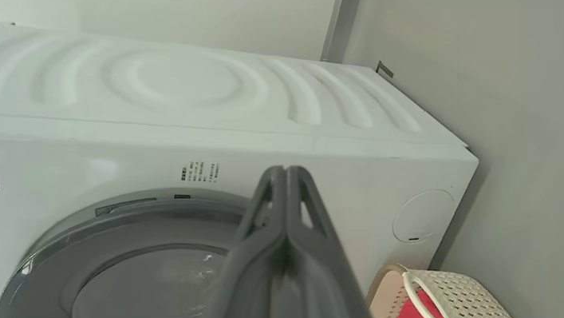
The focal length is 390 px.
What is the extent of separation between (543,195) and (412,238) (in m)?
0.175

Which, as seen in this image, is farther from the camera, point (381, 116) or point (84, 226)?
point (381, 116)

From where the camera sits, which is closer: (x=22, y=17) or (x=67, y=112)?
(x=67, y=112)

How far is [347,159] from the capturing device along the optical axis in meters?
0.477

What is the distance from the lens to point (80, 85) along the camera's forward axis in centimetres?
46.6

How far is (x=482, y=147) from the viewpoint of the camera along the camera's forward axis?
0.617 meters

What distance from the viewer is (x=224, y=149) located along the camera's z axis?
444 millimetres

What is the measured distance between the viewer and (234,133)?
450 millimetres

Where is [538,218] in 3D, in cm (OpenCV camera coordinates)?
(32.6, 7.6, 51.1)

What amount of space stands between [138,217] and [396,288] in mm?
393

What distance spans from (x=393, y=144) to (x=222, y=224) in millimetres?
243

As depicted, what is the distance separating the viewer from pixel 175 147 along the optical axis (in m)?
0.432

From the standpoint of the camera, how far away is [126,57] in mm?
552

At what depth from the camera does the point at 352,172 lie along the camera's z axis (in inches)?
19.28

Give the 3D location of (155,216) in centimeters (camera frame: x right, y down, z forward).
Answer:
(-14.1, 6.3, 43.3)

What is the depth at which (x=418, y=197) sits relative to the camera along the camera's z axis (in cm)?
53.2

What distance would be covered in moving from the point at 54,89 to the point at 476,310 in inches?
23.08

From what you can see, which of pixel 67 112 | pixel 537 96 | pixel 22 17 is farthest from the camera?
pixel 22 17

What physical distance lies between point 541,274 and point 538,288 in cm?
1.8

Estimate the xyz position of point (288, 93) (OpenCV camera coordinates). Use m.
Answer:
(0.008, -0.097, 0.576)

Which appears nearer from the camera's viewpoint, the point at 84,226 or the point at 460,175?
the point at 84,226

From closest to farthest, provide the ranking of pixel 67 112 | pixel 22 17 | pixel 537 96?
pixel 67 112 → pixel 537 96 → pixel 22 17

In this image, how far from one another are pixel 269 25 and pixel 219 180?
1.942 ft
